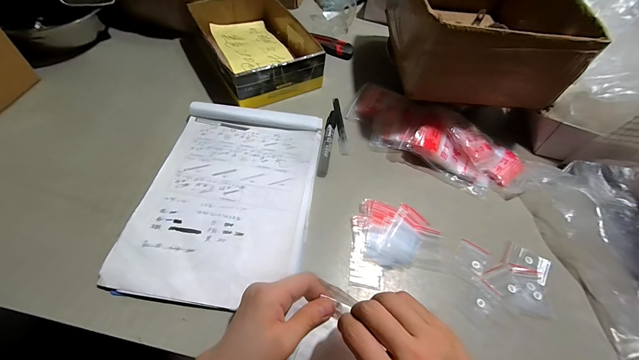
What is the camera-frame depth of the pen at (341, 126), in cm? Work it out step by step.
Edges: (336, 98), (345, 155)
Real size across the line of sight ~ 10.4 cm
Apparent size = sqrt((345 - 336)**2 + (155 - 98)**2) = 58 px
Focal length ~ 290 px
Distance = focal length * real size / apparent size = 290 * 10.4 / 58 = 52.0 cm
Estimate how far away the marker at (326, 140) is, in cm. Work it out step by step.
Edges: (334, 111), (320, 177)
Real size across the line of sight ~ 11.4 cm
Apparent size = sqrt((334 - 320)**2 + (177 - 111)**2) = 67 px
Distance = focal length * real size / apparent size = 290 * 11.4 / 67 = 49.3 cm
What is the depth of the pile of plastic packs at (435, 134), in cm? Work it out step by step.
Edges: (353, 99), (523, 184)
Real size across the line of sight ~ 32.0 cm
Apparent size = sqrt((523 - 353)**2 + (184 - 99)**2) = 190 px
Distance = focal length * real size / apparent size = 290 * 32.0 / 190 = 48.8 cm
